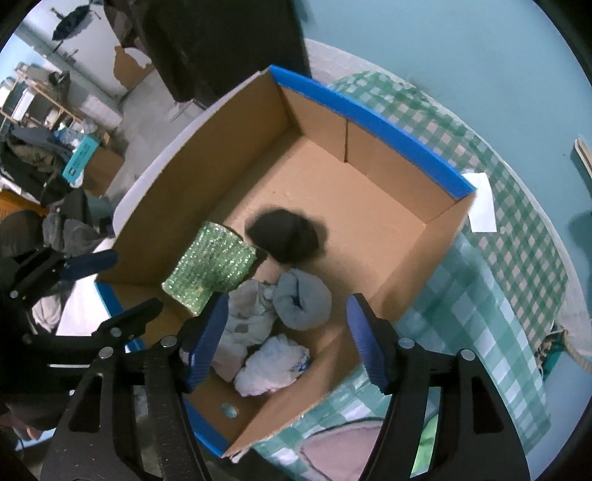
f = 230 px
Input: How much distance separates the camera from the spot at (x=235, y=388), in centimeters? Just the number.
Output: 20.9
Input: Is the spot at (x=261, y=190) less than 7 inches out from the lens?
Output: No
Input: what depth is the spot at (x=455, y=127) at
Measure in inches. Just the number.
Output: 20.4
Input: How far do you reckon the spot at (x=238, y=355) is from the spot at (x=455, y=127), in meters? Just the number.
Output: 0.824
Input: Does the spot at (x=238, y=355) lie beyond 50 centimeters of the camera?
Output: No
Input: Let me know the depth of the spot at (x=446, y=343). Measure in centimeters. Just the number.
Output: 20.0
